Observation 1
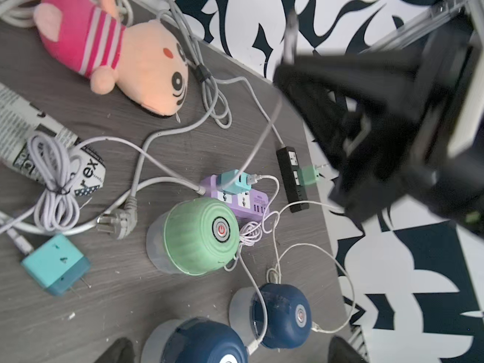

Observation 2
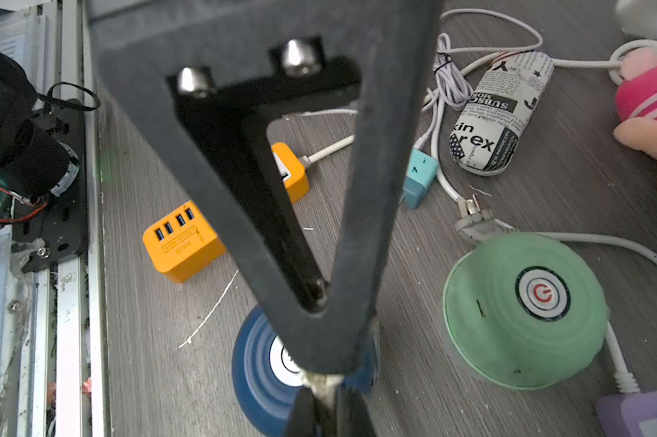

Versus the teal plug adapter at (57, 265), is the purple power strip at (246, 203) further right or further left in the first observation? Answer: Right.
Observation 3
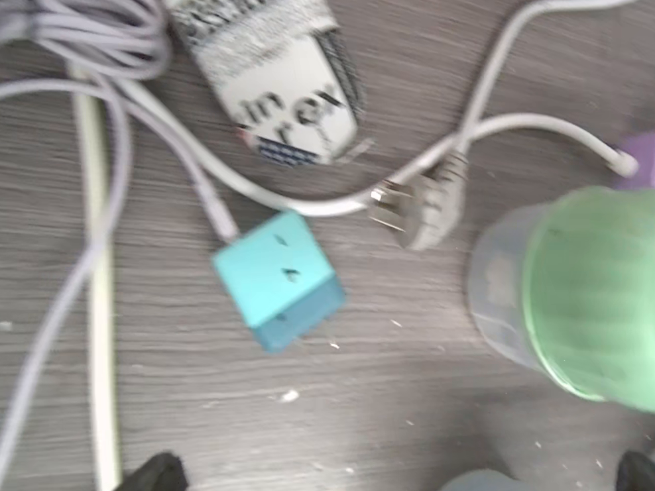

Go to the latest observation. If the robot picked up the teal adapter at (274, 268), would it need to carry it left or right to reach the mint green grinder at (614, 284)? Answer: Right.
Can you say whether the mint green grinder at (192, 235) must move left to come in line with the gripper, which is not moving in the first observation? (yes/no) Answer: No.
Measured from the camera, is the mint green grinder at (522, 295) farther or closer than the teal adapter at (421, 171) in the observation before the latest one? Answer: Closer.
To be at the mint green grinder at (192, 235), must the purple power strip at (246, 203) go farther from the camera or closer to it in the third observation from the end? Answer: Closer.
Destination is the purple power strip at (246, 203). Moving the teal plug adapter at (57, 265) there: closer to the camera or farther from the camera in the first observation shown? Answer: Farther.
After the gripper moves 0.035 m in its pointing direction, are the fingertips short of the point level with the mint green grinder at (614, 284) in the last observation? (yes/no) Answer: Yes.
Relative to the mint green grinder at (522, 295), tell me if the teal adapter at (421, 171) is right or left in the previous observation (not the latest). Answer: Left.
